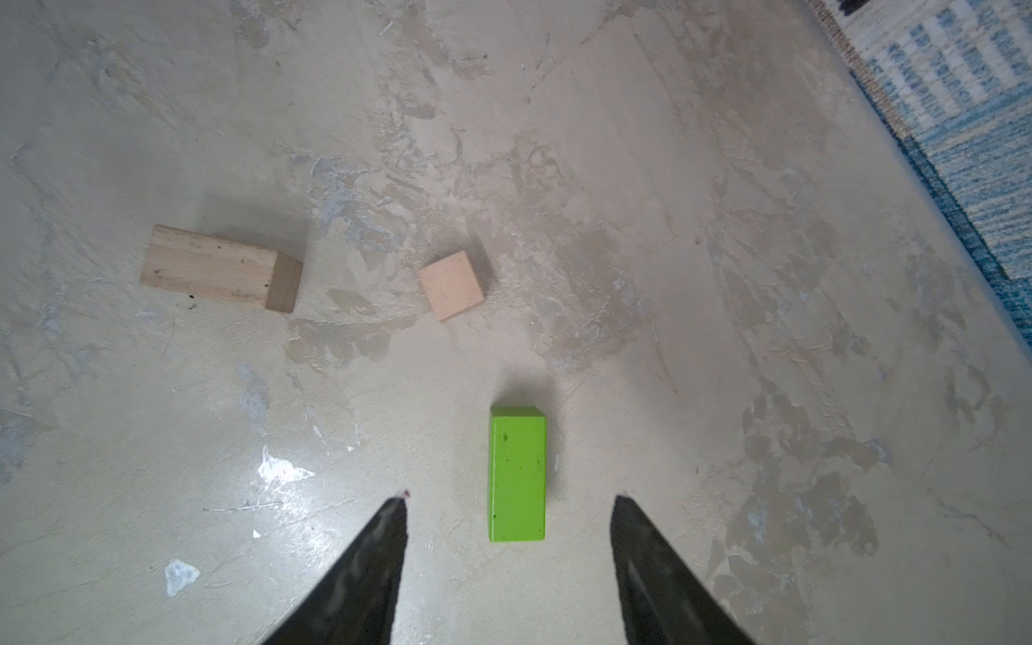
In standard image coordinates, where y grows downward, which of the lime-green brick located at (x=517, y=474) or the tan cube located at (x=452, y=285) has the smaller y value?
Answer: The tan cube.
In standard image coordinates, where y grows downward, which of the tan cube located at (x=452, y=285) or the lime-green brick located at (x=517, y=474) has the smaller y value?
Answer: The tan cube.
